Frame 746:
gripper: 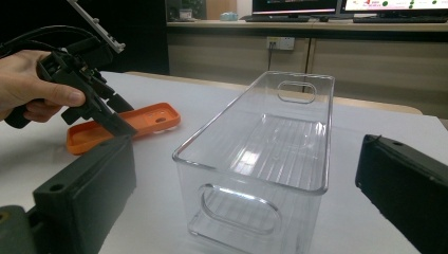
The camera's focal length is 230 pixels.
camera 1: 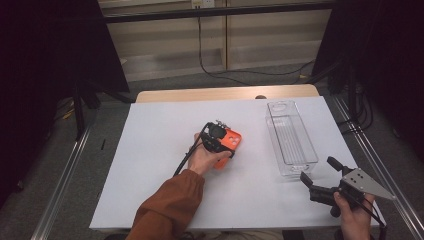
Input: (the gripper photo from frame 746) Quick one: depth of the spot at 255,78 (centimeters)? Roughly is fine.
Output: 164
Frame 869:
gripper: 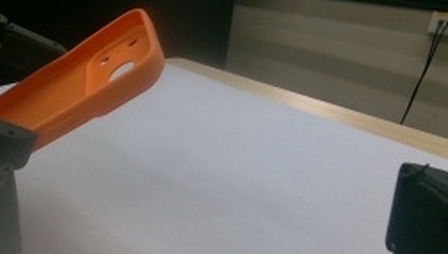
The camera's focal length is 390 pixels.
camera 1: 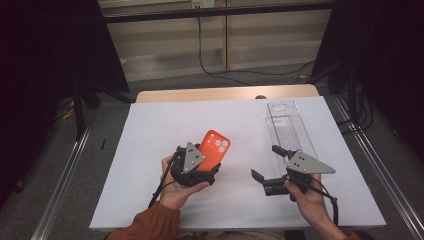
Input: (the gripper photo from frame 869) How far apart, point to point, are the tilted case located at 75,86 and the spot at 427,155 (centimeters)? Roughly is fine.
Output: 35
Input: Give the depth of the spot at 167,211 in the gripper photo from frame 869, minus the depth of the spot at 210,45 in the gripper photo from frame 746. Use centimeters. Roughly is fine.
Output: -139
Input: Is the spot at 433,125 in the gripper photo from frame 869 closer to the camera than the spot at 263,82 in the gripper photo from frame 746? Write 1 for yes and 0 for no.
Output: 0
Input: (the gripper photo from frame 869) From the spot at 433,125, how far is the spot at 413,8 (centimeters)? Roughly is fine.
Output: 58
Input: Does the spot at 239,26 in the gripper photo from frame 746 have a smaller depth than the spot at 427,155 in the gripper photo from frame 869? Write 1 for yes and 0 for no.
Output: 0
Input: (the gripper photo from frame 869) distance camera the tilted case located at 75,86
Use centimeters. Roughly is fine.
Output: 21
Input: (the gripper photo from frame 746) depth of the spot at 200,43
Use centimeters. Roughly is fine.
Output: 171
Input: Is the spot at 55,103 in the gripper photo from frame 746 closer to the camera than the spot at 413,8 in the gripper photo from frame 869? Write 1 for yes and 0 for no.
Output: 1
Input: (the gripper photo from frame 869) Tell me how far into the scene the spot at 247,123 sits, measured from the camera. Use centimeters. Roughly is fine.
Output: 45
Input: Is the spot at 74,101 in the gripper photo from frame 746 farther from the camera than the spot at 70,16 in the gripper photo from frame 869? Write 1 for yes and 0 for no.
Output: 0
